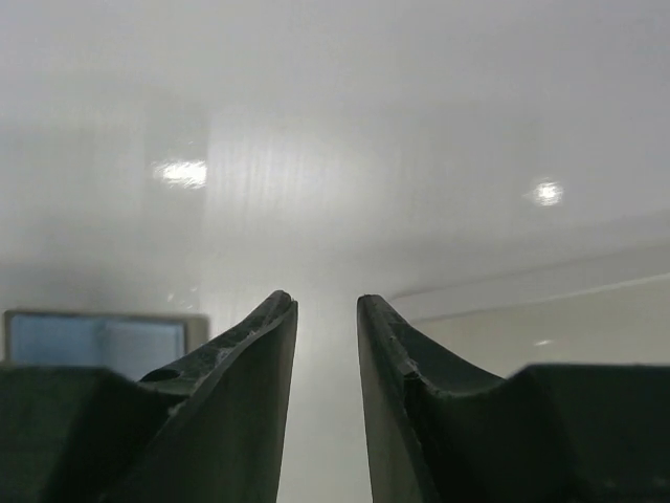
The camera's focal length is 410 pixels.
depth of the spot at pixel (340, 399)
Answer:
Close to 30.0 cm.
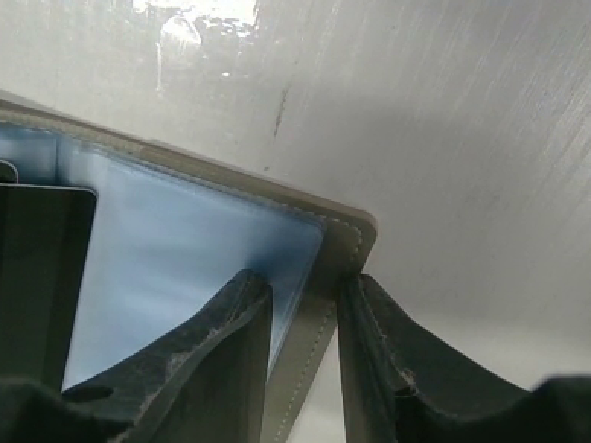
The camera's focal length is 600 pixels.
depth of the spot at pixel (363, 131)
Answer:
Close to 12.9 cm.
